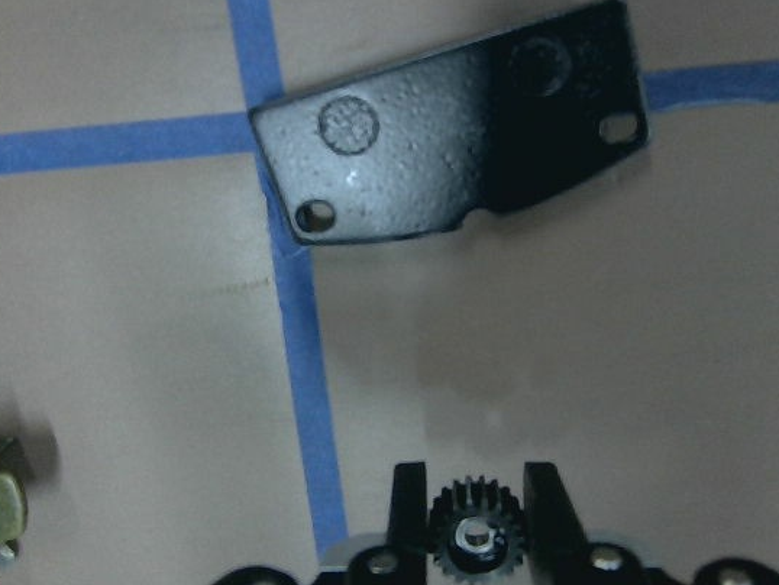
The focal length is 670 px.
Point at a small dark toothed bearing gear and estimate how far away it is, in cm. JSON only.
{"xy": [478, 520], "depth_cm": 15.2}
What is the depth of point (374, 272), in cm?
17.7
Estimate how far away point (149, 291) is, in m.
0.179
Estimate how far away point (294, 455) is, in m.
0.191
